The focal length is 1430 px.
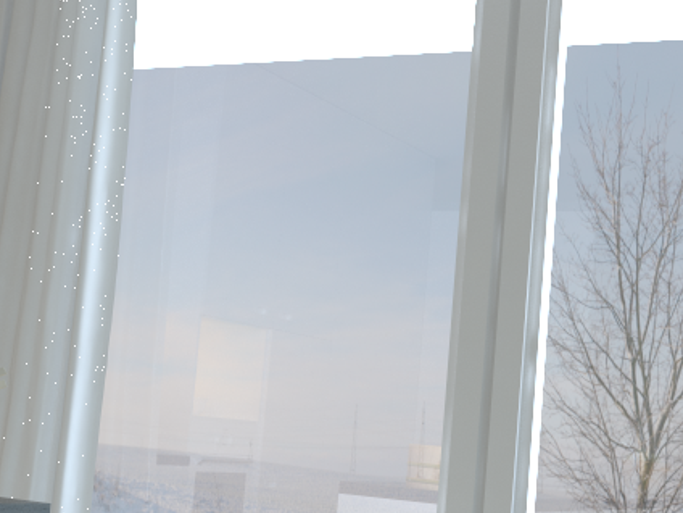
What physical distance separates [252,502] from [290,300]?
49 cm

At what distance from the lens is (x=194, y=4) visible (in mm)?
3710

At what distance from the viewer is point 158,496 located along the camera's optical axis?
11.6 ft

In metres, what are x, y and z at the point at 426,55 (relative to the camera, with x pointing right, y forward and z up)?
(0.20, 3.38, 0.47)

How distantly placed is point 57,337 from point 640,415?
56.9 inches

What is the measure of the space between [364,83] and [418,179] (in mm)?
287

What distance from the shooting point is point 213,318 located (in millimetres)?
3543

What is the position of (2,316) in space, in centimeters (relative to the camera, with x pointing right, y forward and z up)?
(-86, 360, -15)

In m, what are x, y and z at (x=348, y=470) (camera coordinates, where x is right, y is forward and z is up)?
(0.02, 3.32, -0.50)

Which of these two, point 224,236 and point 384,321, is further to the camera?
point 224,236

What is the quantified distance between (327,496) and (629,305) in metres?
0.83

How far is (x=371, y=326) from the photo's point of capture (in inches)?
132

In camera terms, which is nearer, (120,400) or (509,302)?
(509,302)

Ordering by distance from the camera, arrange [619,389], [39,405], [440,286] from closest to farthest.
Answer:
[619,389] → [440,286] → [39,405]

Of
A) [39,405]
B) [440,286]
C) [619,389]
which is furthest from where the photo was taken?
[39,405]

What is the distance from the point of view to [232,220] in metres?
3.56

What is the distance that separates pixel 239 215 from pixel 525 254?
2.54 ft

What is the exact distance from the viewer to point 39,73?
3693 mm

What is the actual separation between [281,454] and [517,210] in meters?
0.82

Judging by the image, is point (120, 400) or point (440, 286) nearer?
point (440, 286)

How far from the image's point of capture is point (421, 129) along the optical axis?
336cm

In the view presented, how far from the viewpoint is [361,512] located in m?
3.29

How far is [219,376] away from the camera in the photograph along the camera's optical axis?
351cm
